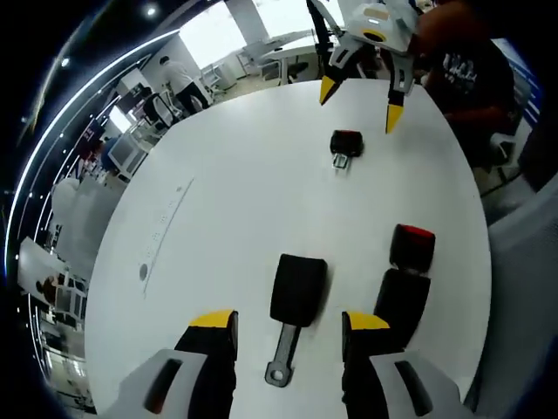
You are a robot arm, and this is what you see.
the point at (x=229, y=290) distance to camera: 0.234 metres
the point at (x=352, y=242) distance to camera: 0.215 metres
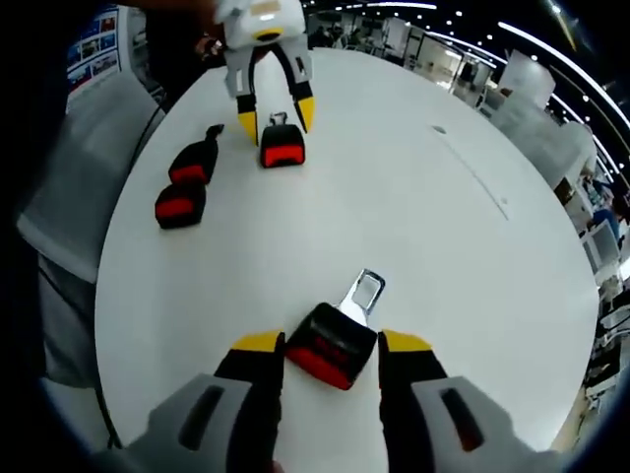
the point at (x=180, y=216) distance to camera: 0.163 metres
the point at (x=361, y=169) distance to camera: 0.243 metres
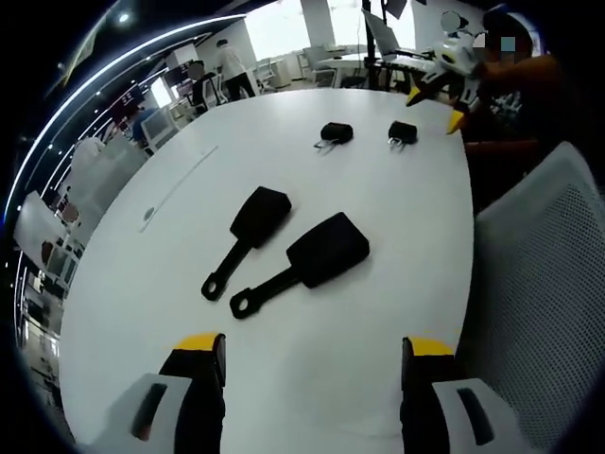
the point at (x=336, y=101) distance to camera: 0.449 metres
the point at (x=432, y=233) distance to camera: 0.202 metres
